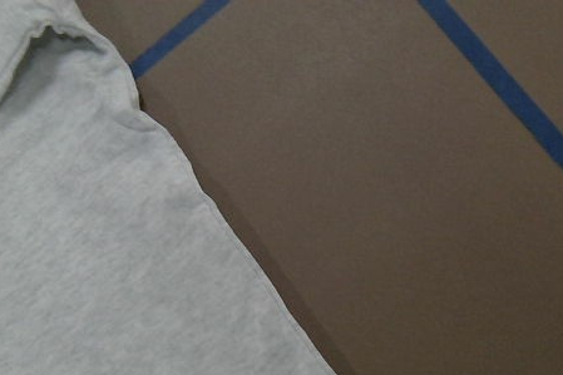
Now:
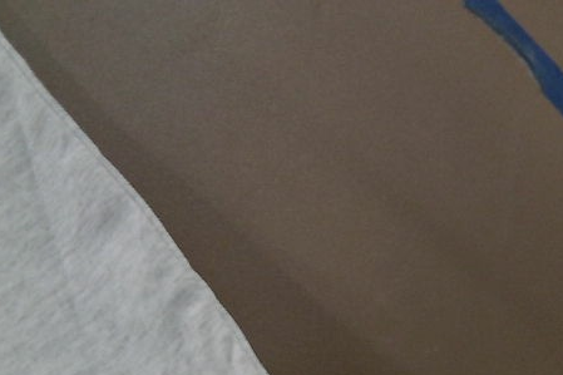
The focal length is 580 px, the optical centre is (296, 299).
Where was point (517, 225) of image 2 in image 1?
out of view
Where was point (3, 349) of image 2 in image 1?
out of view
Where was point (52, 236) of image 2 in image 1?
out of view
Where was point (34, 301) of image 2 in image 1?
out of view
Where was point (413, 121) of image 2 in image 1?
out of view
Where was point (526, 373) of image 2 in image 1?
out of view
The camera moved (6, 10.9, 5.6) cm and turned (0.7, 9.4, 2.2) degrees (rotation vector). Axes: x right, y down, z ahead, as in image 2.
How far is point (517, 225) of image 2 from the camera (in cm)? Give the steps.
In image 1: out of view, so can't triangulate
Depth by eye ≈ 19.5 cm
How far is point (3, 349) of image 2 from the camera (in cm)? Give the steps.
In image 1: out of view, so can't triangulate
Depth by eye ≈ 20.4 cm
